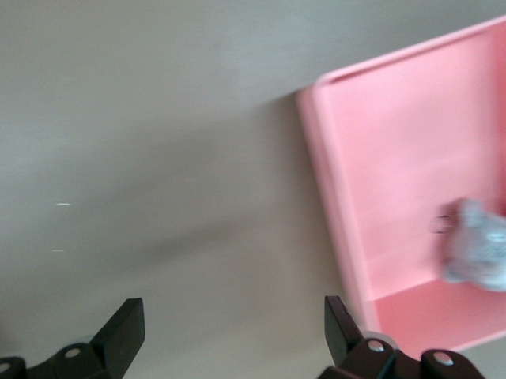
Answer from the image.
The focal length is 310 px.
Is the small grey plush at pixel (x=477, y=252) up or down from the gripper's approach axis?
down
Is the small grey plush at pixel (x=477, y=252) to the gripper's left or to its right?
right
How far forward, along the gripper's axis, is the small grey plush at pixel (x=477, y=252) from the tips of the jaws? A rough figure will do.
0.17 m
